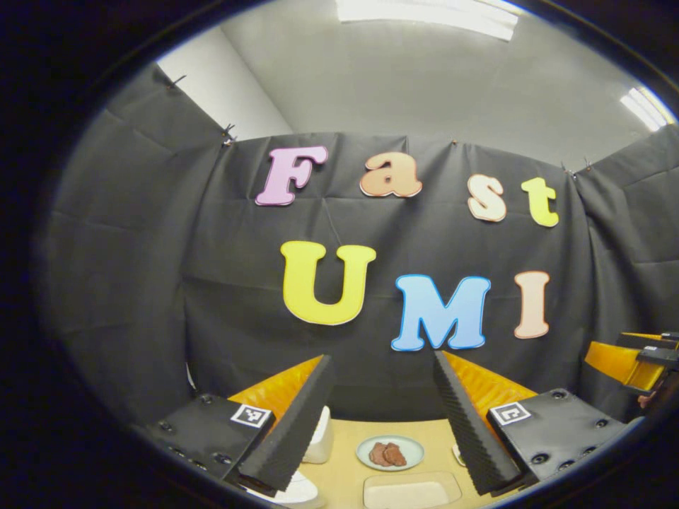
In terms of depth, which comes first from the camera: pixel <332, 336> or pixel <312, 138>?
Of pixel <332, 336> and pixel <312, 138>, the lower depth value goes to pixel <332, 336>.
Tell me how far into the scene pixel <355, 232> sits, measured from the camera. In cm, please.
The depth at pixel <355, 232> is 85cm.
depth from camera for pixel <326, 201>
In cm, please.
The picture puts pixel <326, 201> at a depth of 90cm.
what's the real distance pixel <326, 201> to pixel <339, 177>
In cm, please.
The 3D distance between pixel <326, 201> and pixel <339, 177> comes to 14cm.
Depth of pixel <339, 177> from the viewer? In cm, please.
The z-distance from the camera to pixel <339, 177> is 92cm.
